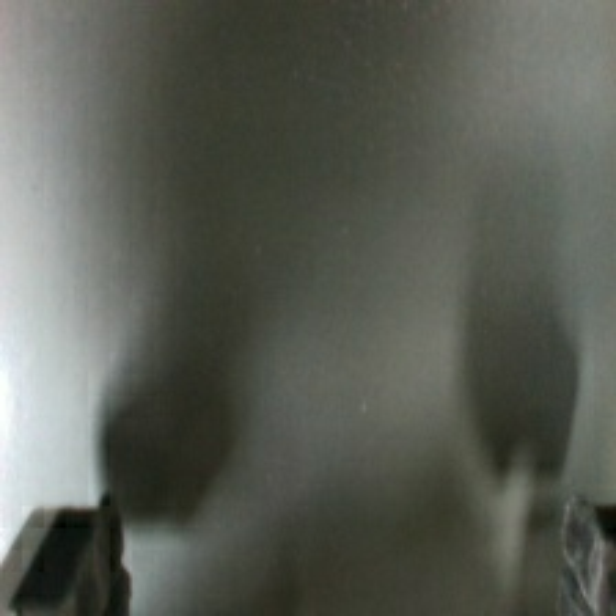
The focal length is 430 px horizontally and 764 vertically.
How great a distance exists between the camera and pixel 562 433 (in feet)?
0.295

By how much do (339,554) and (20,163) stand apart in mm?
73

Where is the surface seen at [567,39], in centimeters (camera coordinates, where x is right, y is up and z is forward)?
(4.3, 2.5, 7.3)

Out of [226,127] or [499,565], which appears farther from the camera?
[499,565]

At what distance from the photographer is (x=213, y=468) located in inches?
3.46

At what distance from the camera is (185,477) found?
88mm

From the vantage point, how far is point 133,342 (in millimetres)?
81

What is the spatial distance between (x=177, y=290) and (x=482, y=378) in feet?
0.196

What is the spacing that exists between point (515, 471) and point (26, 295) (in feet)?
0.319

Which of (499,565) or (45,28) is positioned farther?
(499,565)

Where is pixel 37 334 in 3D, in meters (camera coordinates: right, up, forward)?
(-0.051, -0.003, 0.080)

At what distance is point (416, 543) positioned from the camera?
94mm

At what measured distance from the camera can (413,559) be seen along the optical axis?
95 millimetres

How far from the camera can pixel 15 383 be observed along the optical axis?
82 millimetres

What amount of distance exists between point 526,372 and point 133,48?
7.9 cm

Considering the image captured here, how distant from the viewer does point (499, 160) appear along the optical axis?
0.253ft

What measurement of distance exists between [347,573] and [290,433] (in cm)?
2.4

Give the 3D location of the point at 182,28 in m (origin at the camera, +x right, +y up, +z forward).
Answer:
(-0.021, 0.025, 0.070)

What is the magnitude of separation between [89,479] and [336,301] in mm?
53

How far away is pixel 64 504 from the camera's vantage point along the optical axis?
0.088 m
